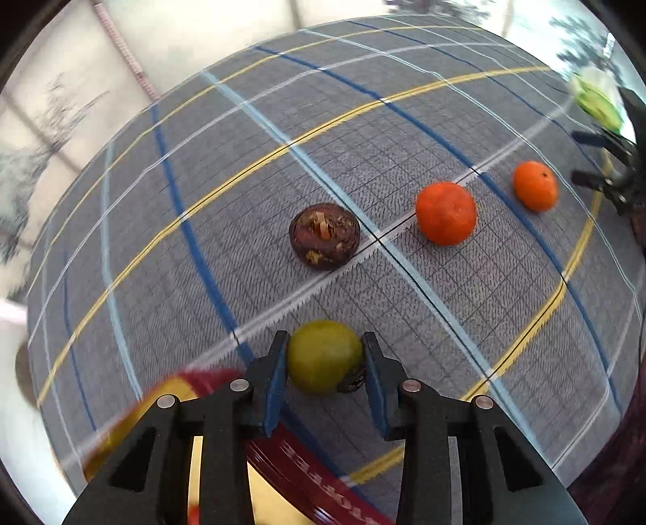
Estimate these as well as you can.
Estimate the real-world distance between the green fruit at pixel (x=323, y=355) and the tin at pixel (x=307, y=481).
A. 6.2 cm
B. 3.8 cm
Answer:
A.
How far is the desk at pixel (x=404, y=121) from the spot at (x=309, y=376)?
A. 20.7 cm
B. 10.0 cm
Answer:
A.
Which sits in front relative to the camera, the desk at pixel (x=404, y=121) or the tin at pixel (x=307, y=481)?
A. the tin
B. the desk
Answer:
A.
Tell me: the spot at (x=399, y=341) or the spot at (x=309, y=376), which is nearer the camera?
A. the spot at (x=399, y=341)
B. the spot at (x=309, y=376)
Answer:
B.
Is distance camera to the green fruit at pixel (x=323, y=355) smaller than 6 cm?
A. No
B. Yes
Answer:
A.
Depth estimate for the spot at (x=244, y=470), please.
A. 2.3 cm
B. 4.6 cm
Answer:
B.
